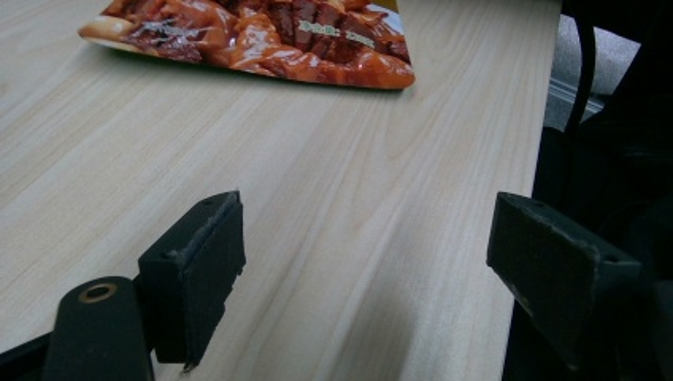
the red pouch at (262, 40) or the spot at (169, 304) nearer to camera
(A) the red pouch at (262, 40) (B) the spot at (169, 304)
B

Figure out whether the spot at (107, 156) or the spot at (489, 118) is nearer the camera.
(A) the spot at (107, 156) (B) the spot at (489, 118)
A

Where along the depth axis is the spot at (99, 142), counting from the camera?
(A) 0.089 m (B) 0.146 m
B

